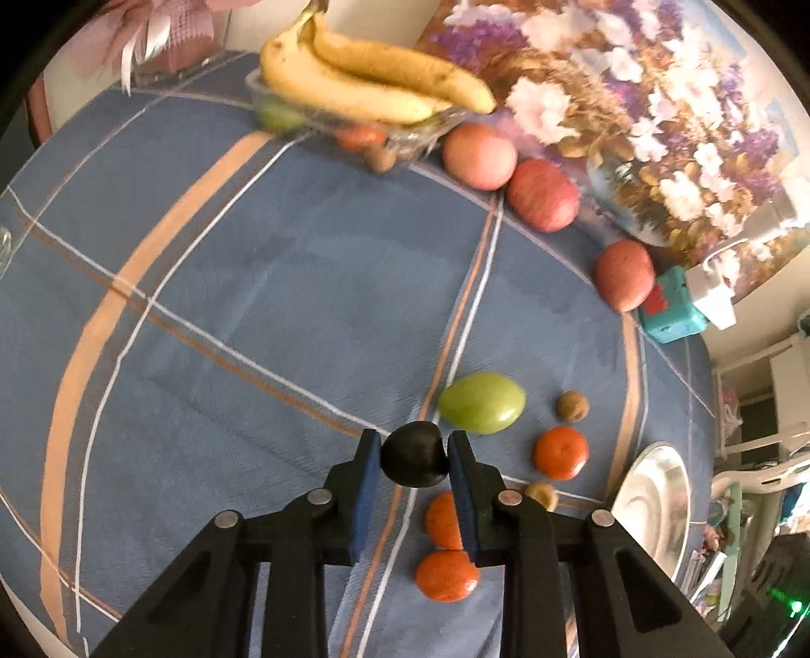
Suppose a cable pulls the dark round fruit at (411, 458) and the green fruit at (482, 403) toward the lens at the same speed. Does the dark round fruit at (411, 458) arrive first? Answer: Yes.
If this were one lens of a stereo pair, which would show the larger disparity between left and right images: the dark round fruit at (411, 458) or the green fruit at (482, 403)? Answer: The dark round fruit.
